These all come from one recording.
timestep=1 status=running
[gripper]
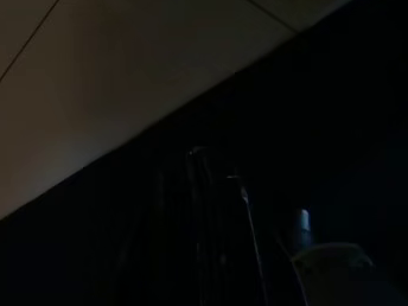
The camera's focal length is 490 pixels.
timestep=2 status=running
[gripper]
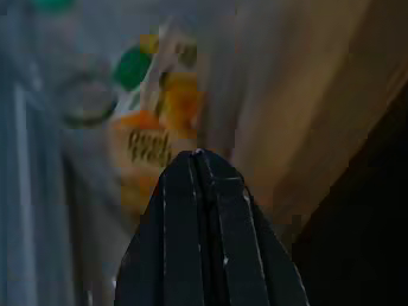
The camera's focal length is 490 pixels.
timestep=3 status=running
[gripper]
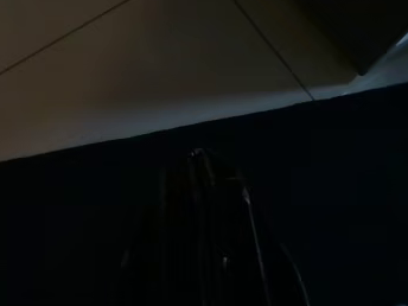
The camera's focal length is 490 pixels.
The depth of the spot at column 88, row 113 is 75.0 cm.
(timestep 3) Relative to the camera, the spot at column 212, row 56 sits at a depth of 78.6 cm.
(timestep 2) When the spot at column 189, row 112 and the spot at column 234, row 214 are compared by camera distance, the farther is the spot at column 189, row 112.
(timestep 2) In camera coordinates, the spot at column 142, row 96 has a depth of 32.8 cm.
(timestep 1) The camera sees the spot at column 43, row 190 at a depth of 69.5 cm.
